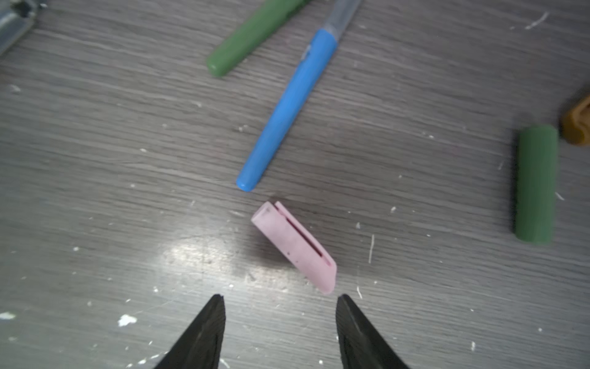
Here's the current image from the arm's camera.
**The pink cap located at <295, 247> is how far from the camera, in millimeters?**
Depth: 119 millimeters.

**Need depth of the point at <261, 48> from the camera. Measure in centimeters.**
That's 10.4 centimeters.

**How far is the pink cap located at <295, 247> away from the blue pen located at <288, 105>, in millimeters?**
I'd say 72 millimeters.

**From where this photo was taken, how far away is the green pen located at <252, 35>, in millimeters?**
Somewhere near 100 millimeters.

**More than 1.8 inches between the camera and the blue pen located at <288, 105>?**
Yes.

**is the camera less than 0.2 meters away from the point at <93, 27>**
Yes.

